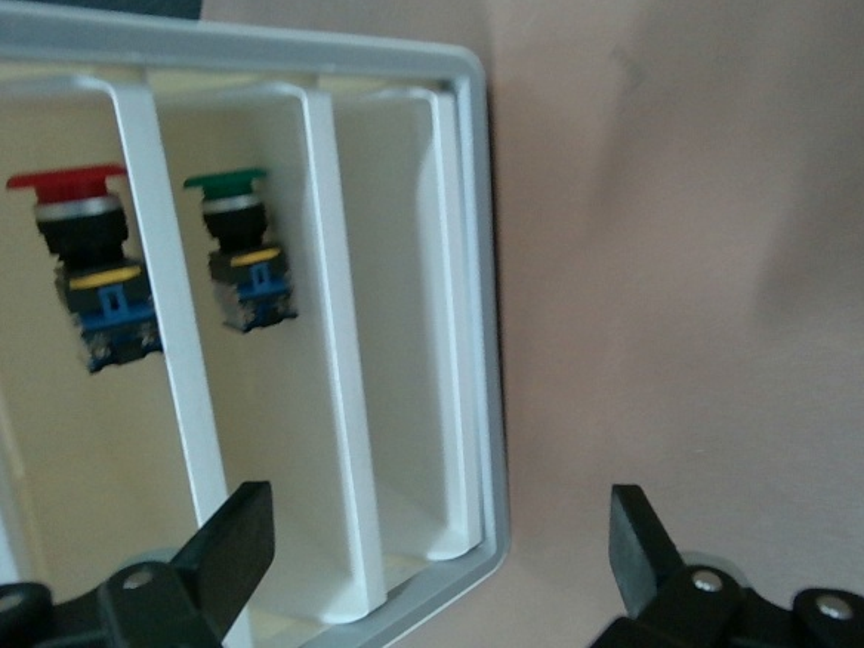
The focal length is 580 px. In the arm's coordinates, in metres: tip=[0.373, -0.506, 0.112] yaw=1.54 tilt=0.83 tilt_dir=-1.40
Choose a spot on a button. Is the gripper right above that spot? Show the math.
Button: at (82, 271)
Going straight down, the gripper lands at: (655, 399)
Error right in the picture: about -0.150 m
Error up in the picture: about 0.060 m
Picture right, in the arm's axes = (cos(yaw), sin(yaw)) = (cos(1.54), sin(1.54)) = (0.031, 1.000)
Picture up, in the arm's axes = (-sin(yaw), cos(yaw)) = (-1.000, 0.031)
Move = error right * picture right + error up * picture up = -0.150 * (0.031, 1.000) + 0.060 * (-1.000, 0.031) = (-0.065, -0.148) m
Goal = tip + move = (0.373, -0.506) + (-0.065, -0.148) = (0.308, -0.654) m
Length of the move = sqrt((-0.065)^2 + (-0.148)^2) = 0.162 m
Lined up (within 0.02 m)? 0.162 >= 0.02, so no
